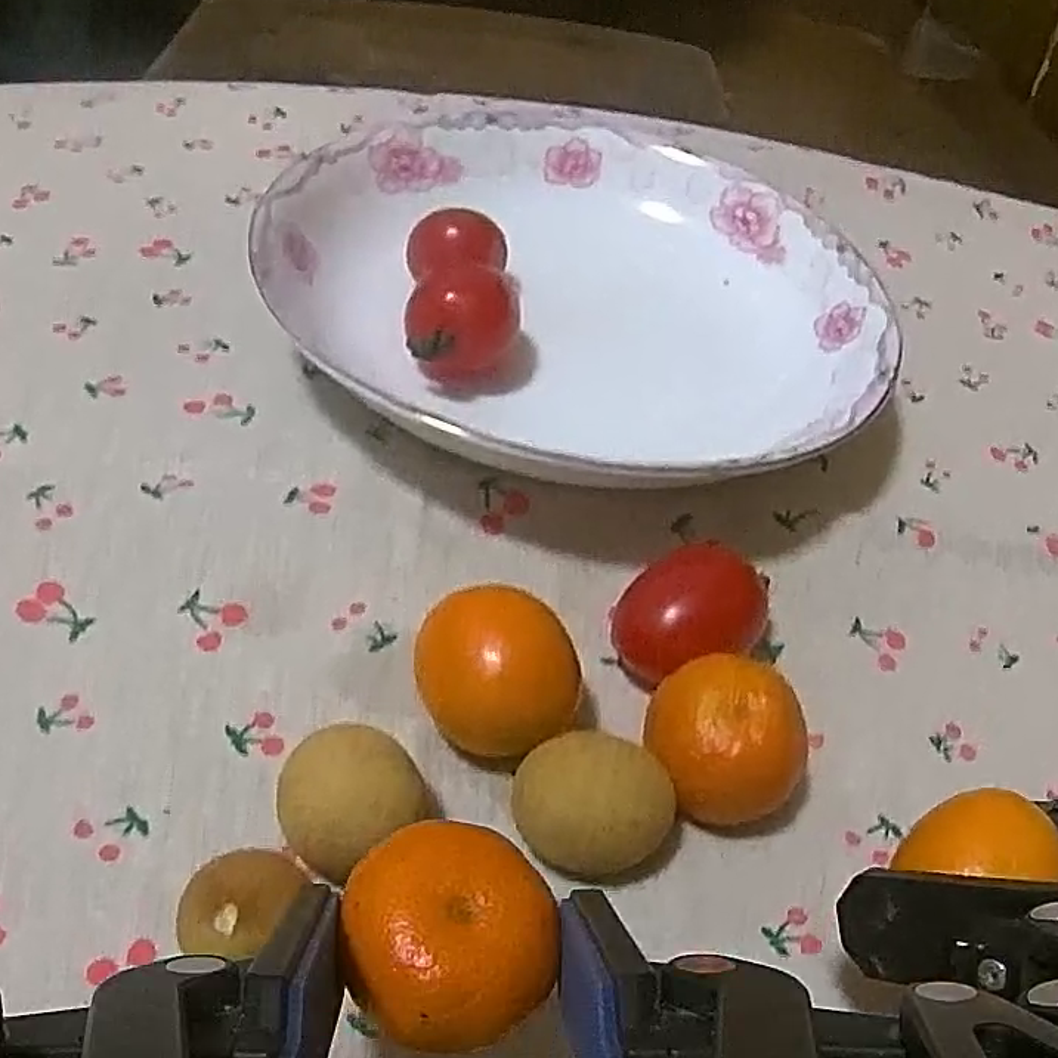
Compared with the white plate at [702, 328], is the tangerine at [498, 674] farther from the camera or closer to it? closer
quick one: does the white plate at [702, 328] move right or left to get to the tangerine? left
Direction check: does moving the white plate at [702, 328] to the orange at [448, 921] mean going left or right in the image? left
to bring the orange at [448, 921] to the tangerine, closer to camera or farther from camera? farther
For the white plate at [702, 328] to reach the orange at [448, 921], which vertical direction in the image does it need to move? down
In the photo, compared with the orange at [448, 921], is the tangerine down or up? up
